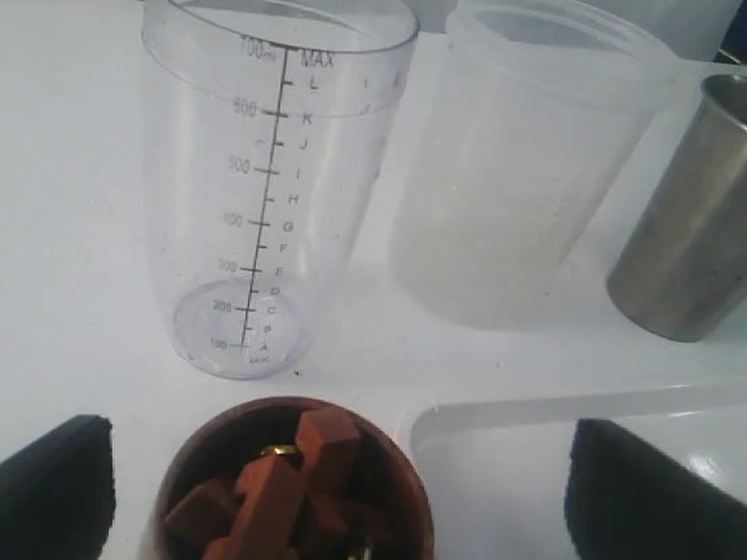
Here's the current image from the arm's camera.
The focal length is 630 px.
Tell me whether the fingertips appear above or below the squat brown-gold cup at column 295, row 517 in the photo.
above
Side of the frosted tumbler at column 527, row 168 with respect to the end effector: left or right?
right
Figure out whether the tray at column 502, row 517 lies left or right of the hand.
right
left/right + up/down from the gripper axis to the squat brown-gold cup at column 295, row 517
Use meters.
left 0.010 m, down 0.032 m
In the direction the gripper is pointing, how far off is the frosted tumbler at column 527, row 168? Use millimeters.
167 mm
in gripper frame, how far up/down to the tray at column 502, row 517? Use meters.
down 0.101 m
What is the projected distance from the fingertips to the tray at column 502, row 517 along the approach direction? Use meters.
0.100 m
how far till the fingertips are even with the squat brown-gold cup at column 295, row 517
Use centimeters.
1.9 cm
